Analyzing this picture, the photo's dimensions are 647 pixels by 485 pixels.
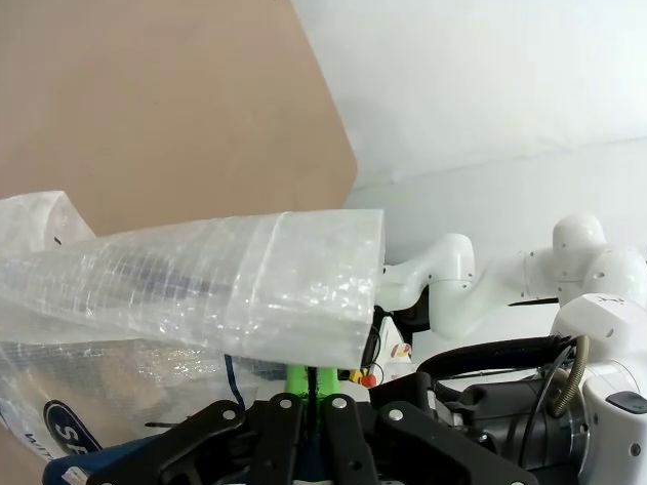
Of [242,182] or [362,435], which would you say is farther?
[242,182]

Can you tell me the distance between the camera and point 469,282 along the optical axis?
634mm

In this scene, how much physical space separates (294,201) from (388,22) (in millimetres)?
550

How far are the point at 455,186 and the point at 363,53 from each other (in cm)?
48.3

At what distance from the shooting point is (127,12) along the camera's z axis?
0.347 metres

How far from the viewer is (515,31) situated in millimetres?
713

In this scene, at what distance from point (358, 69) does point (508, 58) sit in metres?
0.398

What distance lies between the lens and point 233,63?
1.727 ft

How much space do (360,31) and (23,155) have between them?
2.756 feet

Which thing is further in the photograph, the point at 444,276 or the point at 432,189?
the point at 432,189

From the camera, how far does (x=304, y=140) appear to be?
695mm

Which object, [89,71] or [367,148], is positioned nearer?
[89,71]

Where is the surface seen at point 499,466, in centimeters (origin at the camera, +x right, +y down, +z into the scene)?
(4.3, 5.3, 7.1)

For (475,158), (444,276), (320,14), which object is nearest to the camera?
(444,276)

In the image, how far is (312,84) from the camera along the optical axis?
0.749m

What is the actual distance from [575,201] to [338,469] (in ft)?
3.746

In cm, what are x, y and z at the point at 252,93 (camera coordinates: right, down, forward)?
(-11.4, -24.2, 56.4)

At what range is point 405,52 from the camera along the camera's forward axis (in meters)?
0.856

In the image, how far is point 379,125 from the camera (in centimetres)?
103.5

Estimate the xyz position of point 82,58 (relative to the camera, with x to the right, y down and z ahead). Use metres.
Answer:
(-0.252, -0.195, 0.300)

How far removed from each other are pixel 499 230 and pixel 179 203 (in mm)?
985

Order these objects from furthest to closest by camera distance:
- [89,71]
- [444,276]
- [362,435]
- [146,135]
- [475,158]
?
[475,158], [444,276], [146,135], [89,71], [362,435]

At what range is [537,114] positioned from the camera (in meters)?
0.847
